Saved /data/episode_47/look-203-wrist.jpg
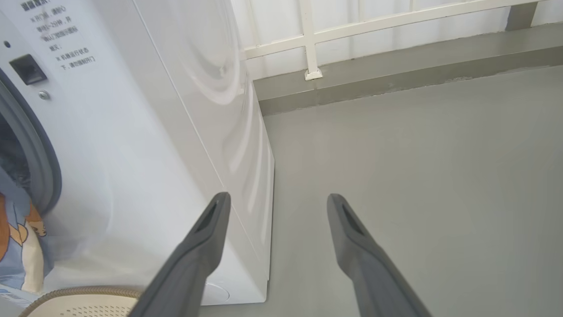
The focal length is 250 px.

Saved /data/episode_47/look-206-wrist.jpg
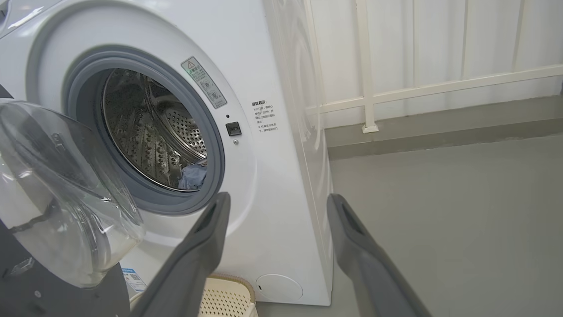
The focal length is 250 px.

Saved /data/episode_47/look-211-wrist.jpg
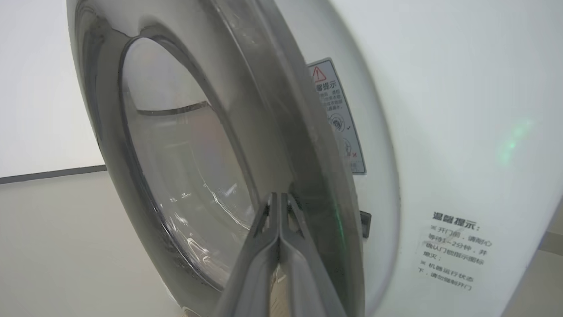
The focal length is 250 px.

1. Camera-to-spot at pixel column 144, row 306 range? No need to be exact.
632 millimeters
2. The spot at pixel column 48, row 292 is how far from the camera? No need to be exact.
667 millimeters
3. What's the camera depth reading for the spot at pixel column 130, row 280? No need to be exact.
714 millimeters
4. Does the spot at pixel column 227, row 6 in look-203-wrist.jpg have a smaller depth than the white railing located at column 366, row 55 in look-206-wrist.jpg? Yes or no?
yes
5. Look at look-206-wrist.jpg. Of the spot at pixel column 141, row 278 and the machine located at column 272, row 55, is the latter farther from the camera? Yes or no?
no
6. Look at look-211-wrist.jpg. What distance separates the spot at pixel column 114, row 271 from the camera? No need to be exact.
745 millimeters
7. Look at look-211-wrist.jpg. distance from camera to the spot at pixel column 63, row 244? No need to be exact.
870 millimeters
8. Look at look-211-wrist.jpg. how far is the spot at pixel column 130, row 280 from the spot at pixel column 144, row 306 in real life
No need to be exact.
126 millimeters
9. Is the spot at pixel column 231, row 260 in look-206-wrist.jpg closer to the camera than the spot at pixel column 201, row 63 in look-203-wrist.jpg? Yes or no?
no
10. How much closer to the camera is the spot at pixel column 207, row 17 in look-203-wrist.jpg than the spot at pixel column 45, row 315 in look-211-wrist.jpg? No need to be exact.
263 millimeters
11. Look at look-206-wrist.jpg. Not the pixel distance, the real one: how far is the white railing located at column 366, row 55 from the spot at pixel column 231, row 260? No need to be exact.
904 millimeters
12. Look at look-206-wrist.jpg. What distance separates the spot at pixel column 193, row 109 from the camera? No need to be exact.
383 millimeters
